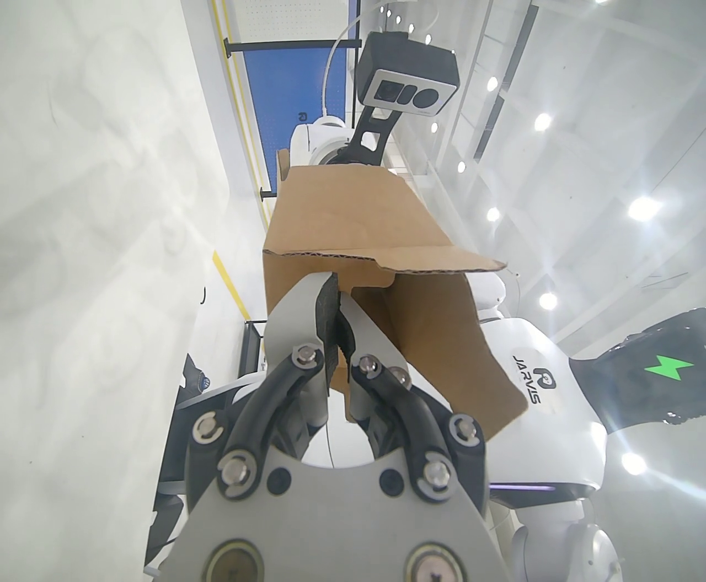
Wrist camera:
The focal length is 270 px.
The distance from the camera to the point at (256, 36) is 2.09 meters.
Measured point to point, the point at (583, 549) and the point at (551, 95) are 4.97 meters apart.
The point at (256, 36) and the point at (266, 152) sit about 1.02 meters from each other.
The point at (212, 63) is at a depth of 2.02 meters.
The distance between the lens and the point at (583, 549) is 0.29 meters.
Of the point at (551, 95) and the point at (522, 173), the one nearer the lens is the point at (551, 95).
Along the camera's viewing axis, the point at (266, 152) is 2.92 meters out.
